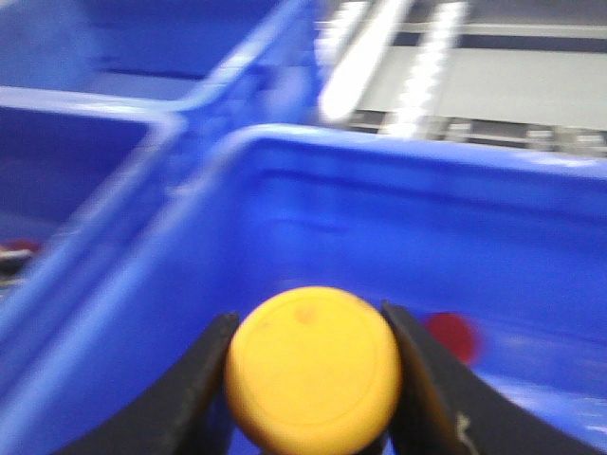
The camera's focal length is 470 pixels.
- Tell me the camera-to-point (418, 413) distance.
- 8.5 cm.
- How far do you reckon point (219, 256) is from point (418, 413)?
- 24.5 cm.
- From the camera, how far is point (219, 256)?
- 31.8 cm.
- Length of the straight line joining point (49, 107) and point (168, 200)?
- 14.3 cm.
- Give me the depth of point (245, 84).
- 43.0 cm.
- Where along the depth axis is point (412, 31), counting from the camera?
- 88.4 cm.
